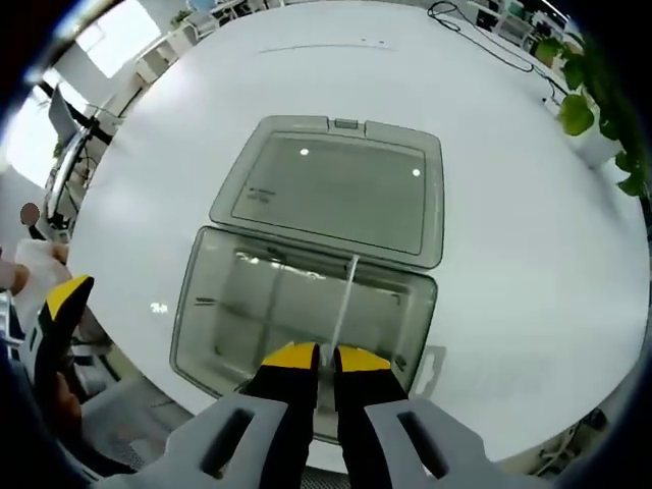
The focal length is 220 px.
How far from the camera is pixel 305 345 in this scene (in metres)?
0.10

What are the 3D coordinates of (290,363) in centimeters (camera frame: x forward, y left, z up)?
(8.8, 1.6, -5.2)

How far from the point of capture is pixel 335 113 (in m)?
0.20

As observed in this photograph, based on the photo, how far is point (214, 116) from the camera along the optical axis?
23.5 cm

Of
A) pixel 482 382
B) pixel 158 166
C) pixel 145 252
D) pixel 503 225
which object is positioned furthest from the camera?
pixel 158 166

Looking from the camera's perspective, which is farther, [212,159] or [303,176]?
[212,159]

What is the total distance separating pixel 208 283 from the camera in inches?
5.96

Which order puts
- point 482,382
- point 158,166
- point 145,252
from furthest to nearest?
point 158,166 → point 145,252 → point 482,382

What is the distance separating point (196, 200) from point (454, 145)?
283mm

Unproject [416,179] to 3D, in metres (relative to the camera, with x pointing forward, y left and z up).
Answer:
(0.144, -0.066, 0.052)

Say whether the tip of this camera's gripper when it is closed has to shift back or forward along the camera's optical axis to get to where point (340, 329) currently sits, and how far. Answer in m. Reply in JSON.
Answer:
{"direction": "forward", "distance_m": 0.027}

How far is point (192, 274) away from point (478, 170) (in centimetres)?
27.0

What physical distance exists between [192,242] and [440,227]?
0.22 meters

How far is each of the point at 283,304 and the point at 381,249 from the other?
0.281 feet

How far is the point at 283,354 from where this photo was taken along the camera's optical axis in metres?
0.09

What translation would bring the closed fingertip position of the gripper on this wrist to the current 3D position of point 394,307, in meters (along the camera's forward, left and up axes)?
(0.026, -0.047, 0.019)

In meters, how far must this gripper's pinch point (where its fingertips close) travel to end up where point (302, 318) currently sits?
0.04

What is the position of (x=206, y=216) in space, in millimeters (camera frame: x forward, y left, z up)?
(193, 122, 33)

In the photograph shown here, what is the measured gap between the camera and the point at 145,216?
21.1cm

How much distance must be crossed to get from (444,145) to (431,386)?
213mm

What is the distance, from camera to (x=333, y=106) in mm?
206

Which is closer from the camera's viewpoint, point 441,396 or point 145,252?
point 441,396

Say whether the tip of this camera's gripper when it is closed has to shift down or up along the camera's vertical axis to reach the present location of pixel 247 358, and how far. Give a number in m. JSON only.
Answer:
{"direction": "down", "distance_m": 0.029}

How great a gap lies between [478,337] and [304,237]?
161 millimetres

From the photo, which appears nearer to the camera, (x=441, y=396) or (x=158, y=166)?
(x=441, y=396)

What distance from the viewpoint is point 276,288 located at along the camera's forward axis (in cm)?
16.5

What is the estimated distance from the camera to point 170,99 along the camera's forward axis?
0.961 feet
